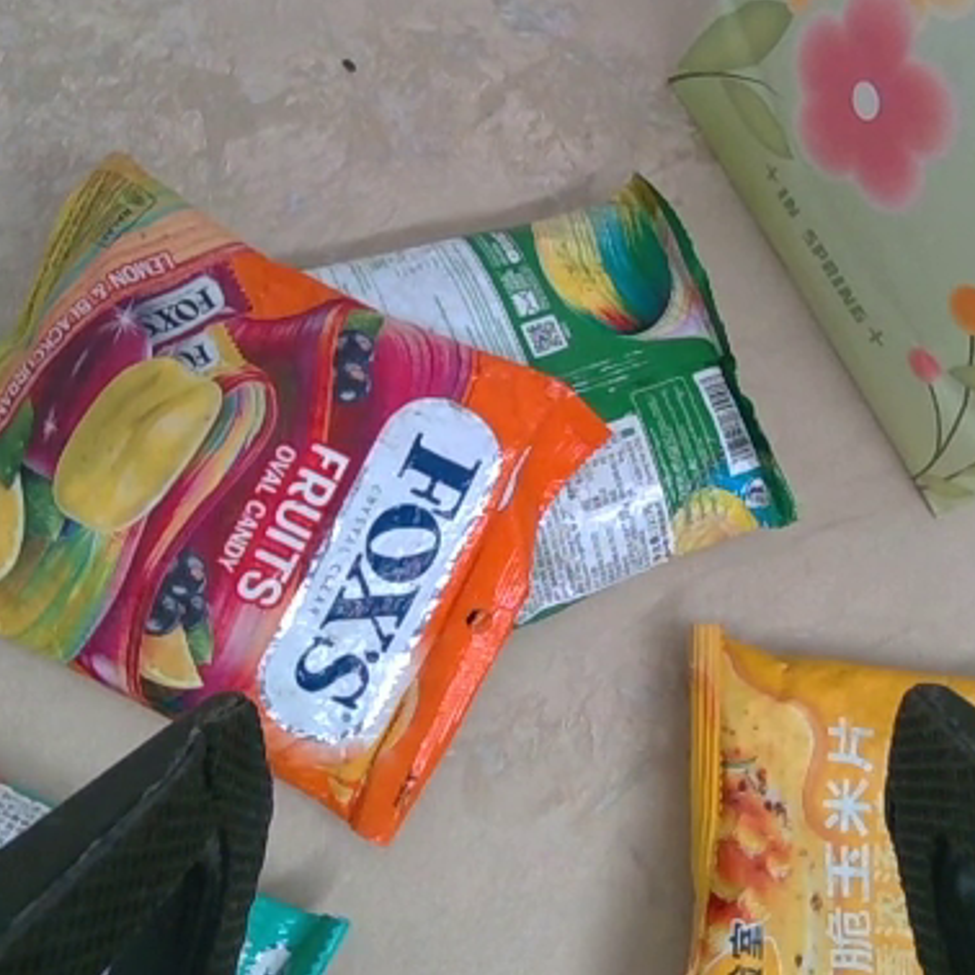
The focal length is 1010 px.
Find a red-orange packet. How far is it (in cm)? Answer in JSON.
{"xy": [217, 475], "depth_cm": 26.2}
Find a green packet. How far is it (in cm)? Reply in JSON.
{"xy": [594, 295], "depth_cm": 32.7}
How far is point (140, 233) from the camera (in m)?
0.28
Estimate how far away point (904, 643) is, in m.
0.36
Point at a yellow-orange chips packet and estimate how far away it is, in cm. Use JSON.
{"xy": [800, 911], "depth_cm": 29.0}
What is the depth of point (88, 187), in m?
0.28
